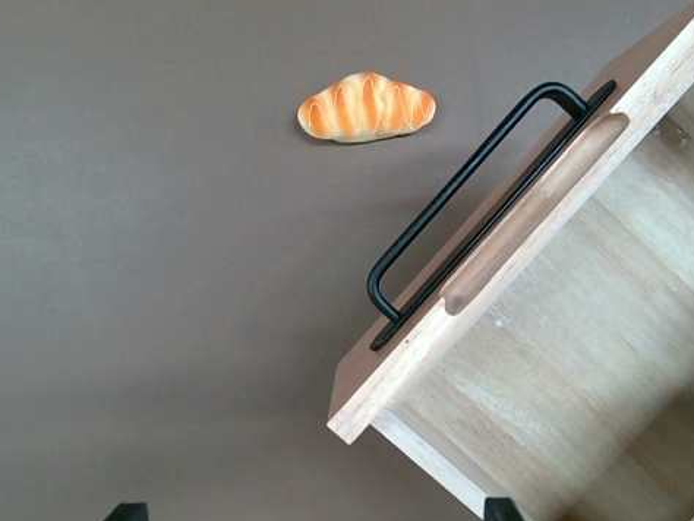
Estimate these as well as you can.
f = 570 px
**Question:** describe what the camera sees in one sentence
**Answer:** A toy-like bread roll with orange stripes sits on a plain grey-brown surface next to an open wooden drawer with a black handle.

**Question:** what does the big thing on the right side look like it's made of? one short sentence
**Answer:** It looks like it's made of light wood.

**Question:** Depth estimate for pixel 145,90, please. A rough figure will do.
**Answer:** Approx. 0.58 meters

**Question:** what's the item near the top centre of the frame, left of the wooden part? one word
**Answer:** Bread

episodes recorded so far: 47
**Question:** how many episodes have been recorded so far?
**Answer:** 47 episodes

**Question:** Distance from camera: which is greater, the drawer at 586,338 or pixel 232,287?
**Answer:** Pixel 232,287

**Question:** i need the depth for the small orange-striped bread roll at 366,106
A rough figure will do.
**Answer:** Approx. 0.55 meters

